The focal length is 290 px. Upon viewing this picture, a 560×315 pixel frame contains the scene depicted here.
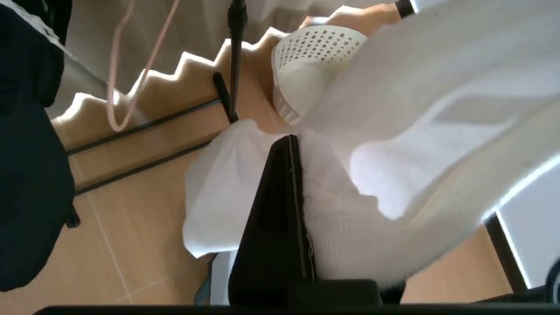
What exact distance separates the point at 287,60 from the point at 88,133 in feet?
2.942

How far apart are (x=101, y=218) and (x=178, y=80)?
665mm

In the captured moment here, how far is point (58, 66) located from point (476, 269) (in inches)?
71.88

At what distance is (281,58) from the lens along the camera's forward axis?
3.872 ft

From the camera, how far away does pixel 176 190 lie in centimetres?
123.6

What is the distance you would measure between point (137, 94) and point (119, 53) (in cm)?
27.9

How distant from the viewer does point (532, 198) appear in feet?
3.970

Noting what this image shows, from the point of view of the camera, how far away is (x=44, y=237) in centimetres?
47.7

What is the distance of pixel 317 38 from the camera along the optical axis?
1.153 m

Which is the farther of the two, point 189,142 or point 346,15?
point 346,15

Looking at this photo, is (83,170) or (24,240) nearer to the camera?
(24,240)

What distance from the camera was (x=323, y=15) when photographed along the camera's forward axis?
1.402 m

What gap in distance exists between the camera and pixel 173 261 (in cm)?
121.0

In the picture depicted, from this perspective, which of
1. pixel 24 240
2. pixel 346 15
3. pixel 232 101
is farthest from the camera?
pixel 346 15

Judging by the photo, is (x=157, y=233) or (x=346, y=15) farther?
(x=346, y=15)

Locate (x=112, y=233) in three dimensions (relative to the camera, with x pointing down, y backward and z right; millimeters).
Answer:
(309, -1180, -676)

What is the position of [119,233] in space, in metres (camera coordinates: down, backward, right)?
(0.310, -1.185, -0.650)

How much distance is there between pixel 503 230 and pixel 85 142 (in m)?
1.950

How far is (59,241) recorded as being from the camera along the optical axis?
114.1 centimetres

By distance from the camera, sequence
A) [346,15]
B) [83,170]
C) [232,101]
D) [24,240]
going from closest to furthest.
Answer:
[24,240] < [232,101] < [83,170] < [346,15]

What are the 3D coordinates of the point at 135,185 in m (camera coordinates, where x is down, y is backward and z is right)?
(0.113, -1.211, -0.597)

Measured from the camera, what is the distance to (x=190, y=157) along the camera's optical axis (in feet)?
4.105

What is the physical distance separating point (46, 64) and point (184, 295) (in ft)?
3.389
